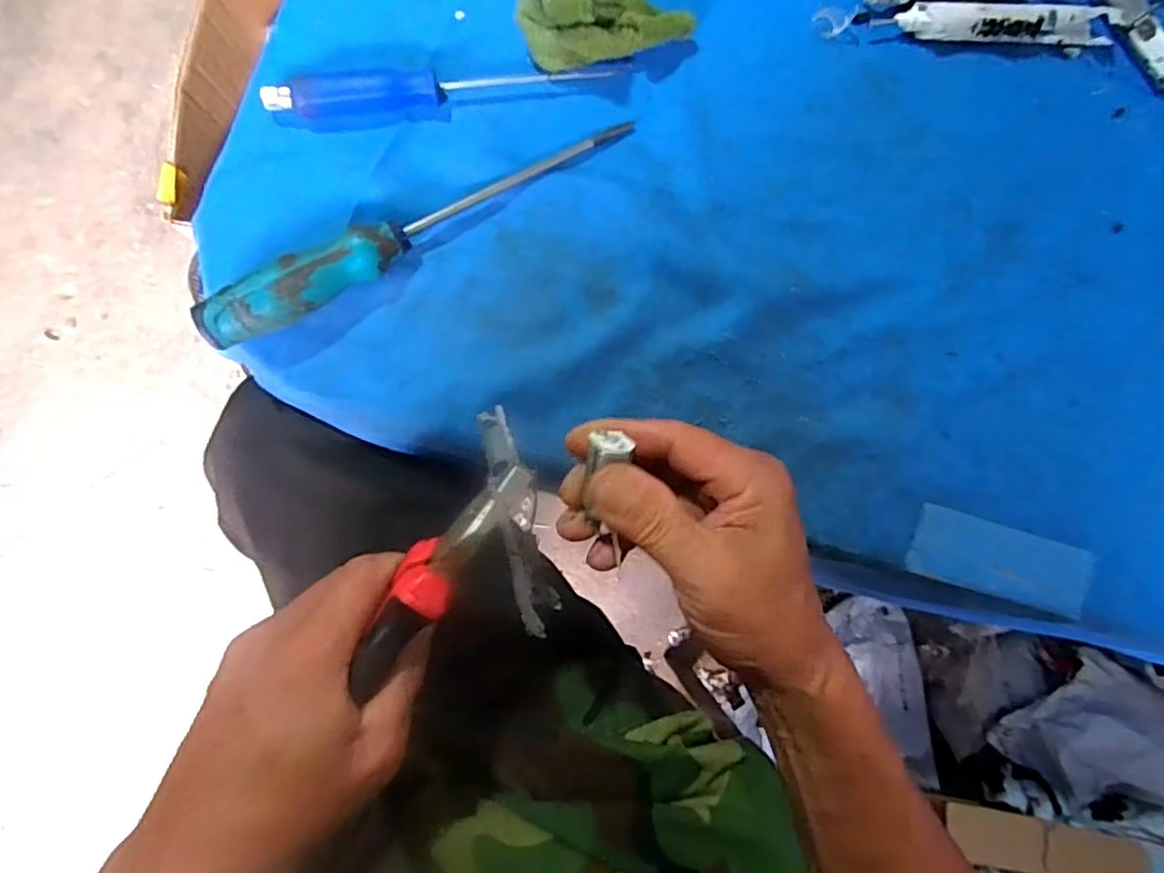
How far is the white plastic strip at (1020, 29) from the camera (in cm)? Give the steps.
Opposite edges: (894, 15), (1115, 25)
Physical size across the view ~ 14.2 cm
Size in the image = sqrt((1115 - 894)**2 + (25 - 15)**2) = 221 px
Focal length ~ 640 px
Depth = focal length * physical size / size in the image = 640 * 14.2 / 221 = 41.1 cm
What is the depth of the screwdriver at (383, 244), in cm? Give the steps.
Opposite edges: (201, 337), (626, 124)
Physical size across the view ~ 25.4 cm
Size in the image = sqrt((626 - 201)**2 + (337 - 124)**2) = 475 px
Depth = focal length * physical size / size in the image = 640 * 25.4 / 475 = 34.2 cm
